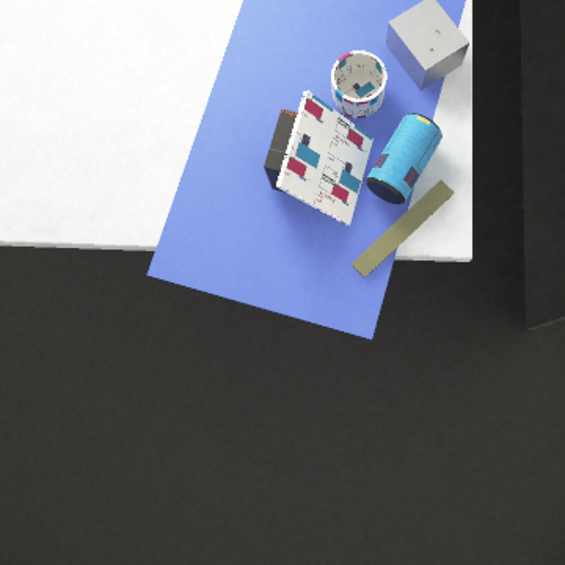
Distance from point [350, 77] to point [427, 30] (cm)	13 centimetres
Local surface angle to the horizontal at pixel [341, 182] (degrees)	46°
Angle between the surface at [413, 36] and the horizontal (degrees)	1°
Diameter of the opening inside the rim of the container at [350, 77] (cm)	7 centimetres
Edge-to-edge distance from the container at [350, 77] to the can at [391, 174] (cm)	5 centimetres
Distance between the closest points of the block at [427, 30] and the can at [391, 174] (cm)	6 centimetres
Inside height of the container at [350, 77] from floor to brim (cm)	5 centimetres
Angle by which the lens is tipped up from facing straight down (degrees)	12°
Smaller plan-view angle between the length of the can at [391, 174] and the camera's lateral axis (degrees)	59°
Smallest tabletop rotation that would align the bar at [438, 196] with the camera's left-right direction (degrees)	43°
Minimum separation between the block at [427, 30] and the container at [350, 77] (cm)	4 centimetres
